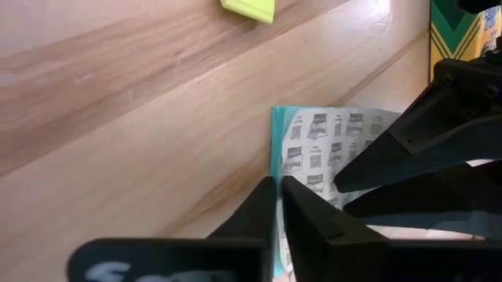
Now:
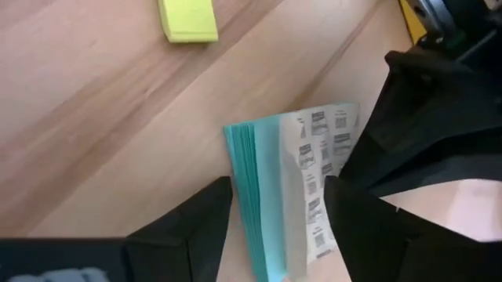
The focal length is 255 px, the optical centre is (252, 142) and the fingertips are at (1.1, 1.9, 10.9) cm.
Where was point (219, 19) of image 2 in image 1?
[277, 2]
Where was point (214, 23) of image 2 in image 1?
[273, 4]
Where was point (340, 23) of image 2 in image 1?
[379, 47]
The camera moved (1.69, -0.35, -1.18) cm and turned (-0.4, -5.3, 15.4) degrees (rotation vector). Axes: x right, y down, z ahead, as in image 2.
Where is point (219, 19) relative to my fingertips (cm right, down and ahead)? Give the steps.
In image 1: (277, 2)
Lens distortion: small
With the camera's turn undone = (277, 2) rotated by (0.4, 5.3, -15.4) degrees = (262, -6)
Shift in x = 262 - 219 = 43 px
Pixels from centre = 262 - 252 = 10 px
Depth = (focal length × move right - pixels from centre × move ahead) / shift = (255 × 1.69 - 10 × (-1.18)) / 43 = (430.95 - (-11.8)) / 43 = 442.75 / 43 = 10.3 cm
Right of the camera = (x - centre x) × depth / focal length = (219 - 252) × 10.3 / 255 = -1.3 cm
Down from the camera = (y - centre y) × depth / focal length = (19 - 142) × 10.3 / 255 = -5.0 cm
From the fingertips = (right, down, depth) - fingertips = (-1.3, -5.0, 10.3) - (1.1, 1.9, 10.9) = (-2.4, -6.9, -0.6) cm
Would closing now pinch that exact spot? no
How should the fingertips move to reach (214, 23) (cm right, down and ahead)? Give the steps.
In image 1: (273, 4)
Lens distortion: small
With the camera's turn undone = (273, 4) rotated by (0.4, 5.3, -15.4) degrees = (259, -3)
Shift in x = 259 - 214 = 45 px
Pixels from centre = 259 - 252 = 7 px
Depth = (focal length × move right - pixels from centre × move ahead) / shift = (255 × 1.69 - 7 × (-1.18)) / 45 = (430.95 - (-8.26)) / 45 = 439.21 / 45 = 9.8 cm
Right of the camera = (x - centre x) × depth / focal length = (214 - 252) × 9.8 / 255 = -1.5 cm
Down from the camera = (y - centre y) × depth / focal length = (23 - 142) × 9.8 / 255 = -4.6 cm
From the fingertips = (right, down, depth) - fingertips = (-1.5, -4.6, 9.8) - (1.1, 1.9, 10.9) = (-2.6, -6.5, -1.1) cm
Would closing now pinch that exact spot? no
